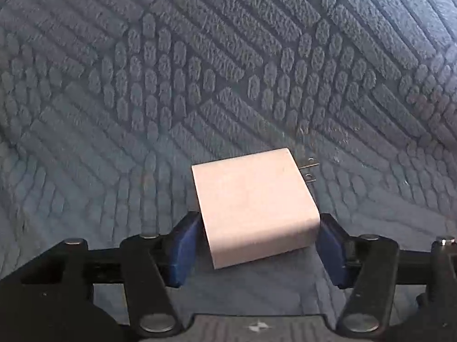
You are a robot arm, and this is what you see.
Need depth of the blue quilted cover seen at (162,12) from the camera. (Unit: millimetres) about 159mm
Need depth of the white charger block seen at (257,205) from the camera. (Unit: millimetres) about 148mm
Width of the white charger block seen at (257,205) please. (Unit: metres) about 0.048m
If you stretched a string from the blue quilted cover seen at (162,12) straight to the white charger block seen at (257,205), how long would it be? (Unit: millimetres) about 104mm
